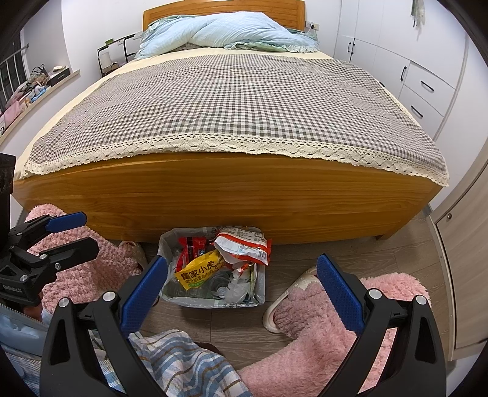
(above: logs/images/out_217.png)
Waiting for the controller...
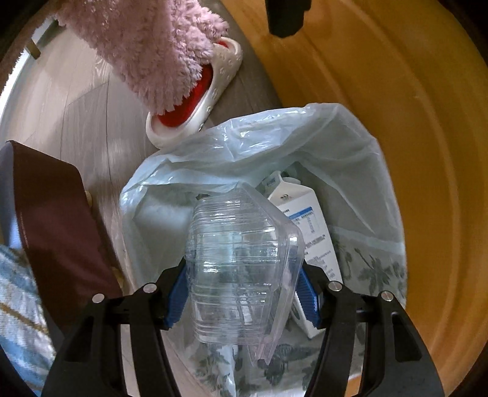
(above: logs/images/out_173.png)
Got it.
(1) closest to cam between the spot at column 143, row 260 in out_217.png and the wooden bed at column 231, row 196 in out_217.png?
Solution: The wooden bed at column 231, row 196 in out_217.png
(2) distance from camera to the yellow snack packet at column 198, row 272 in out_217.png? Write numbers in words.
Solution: Four hundred twenty-eight millimetres
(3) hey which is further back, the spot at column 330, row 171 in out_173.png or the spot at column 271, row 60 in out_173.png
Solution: The spot at column 271, row 60 in out_173.png
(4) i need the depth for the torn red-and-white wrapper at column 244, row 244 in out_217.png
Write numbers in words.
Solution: Four hundred twenty-seven millimetres
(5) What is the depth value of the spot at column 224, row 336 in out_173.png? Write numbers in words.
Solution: Ninety-nine millimetres
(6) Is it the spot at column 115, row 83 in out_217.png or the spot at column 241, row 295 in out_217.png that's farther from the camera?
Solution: The spot at column 115, row 83 in out_217.png
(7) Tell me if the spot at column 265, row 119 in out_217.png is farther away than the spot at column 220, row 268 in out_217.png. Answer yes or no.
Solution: No
